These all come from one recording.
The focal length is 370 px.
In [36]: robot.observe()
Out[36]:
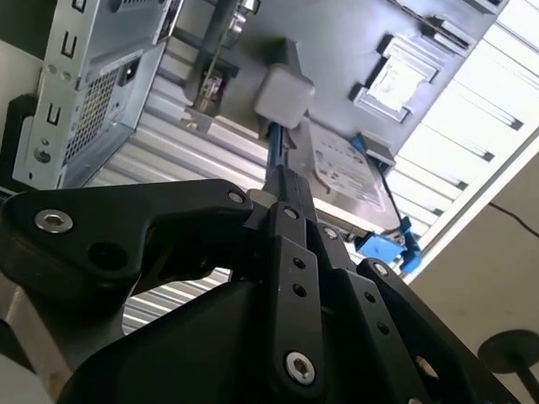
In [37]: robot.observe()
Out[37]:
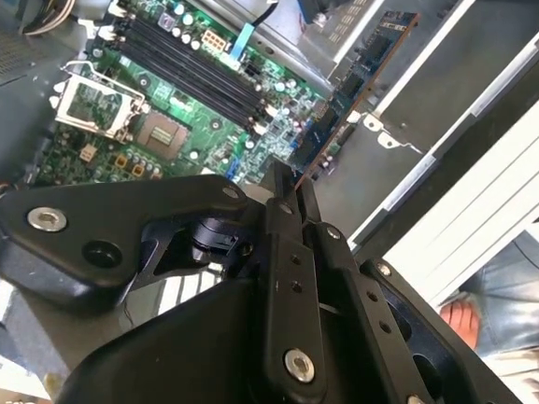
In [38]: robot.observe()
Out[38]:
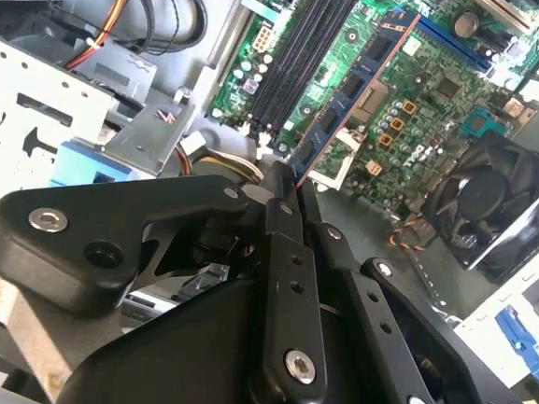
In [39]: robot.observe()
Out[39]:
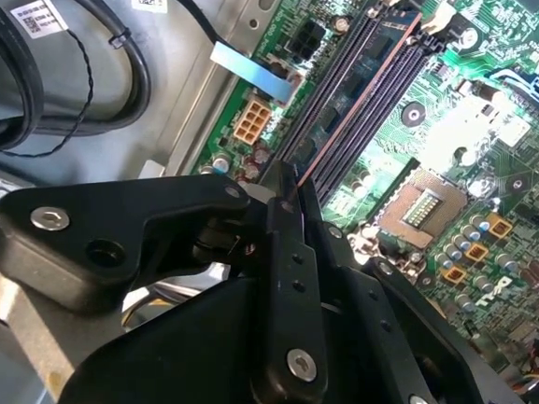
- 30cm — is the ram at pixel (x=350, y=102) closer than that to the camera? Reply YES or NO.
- YES.
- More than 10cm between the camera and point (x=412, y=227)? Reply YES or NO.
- YES.
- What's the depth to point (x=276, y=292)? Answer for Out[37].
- Its depth is about 7.7cm.
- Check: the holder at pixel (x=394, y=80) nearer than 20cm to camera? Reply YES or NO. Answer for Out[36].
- NO.
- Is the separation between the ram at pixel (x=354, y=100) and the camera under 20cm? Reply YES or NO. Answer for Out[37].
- YES.
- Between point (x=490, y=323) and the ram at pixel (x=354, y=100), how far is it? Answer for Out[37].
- Straight line: 93.3cm.
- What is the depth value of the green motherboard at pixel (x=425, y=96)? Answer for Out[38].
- Somewhere near 34.3cm.
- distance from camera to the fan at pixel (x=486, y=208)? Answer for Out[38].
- Looks like 27.9cm.
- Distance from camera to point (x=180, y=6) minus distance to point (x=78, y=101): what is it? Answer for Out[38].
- The gap is 11.8cm.
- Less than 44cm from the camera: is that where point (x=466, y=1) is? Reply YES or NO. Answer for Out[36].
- YES.
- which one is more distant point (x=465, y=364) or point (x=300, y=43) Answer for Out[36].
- point (x=300, y=43)
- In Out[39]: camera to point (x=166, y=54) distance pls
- Estimated at 17.2cm.
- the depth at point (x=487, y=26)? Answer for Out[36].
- Estimated at 30.8cm.
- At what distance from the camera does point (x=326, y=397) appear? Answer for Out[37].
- Somewhere near 6.6cm.
